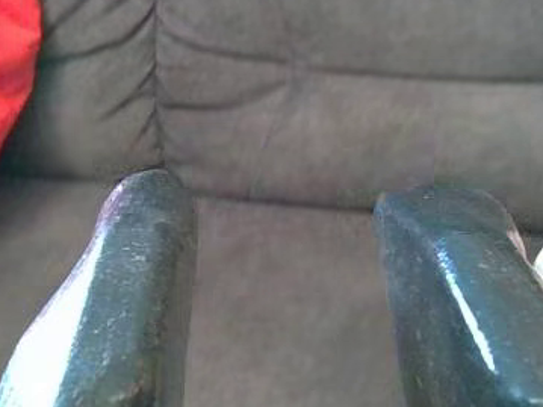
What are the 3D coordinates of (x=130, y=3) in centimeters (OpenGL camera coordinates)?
(-13.6, 19.3, -57.6)

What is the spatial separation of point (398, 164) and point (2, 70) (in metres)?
0.37

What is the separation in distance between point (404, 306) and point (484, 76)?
0.45 metres

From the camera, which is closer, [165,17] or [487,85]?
[487,85]

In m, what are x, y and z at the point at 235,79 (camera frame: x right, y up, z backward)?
(-0.034, 0.116, -0.565)

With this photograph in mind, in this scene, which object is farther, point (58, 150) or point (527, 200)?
point (58, 150)

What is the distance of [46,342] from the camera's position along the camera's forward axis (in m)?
0.06

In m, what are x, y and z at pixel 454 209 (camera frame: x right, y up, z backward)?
(0.024, -0.001, -0.081)

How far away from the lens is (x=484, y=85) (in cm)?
49.1

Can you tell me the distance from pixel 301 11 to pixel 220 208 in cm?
20.1

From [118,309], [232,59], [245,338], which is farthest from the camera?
[232,59]

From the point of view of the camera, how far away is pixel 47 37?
597mm

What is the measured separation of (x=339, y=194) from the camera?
560mm

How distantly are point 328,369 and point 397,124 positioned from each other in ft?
0.70

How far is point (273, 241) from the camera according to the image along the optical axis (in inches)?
21.21

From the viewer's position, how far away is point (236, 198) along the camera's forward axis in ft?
1.99

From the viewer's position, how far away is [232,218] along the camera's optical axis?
577 millimetres

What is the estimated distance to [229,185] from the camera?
23.81 inches

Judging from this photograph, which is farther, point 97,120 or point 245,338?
point 97,120

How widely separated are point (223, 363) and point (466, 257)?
385 millimetres

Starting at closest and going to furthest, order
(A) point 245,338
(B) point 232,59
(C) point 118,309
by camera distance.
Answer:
(C) point 118,309 < (A) point 245,338 < (B) point 232,59

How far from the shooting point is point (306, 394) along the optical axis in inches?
16.17
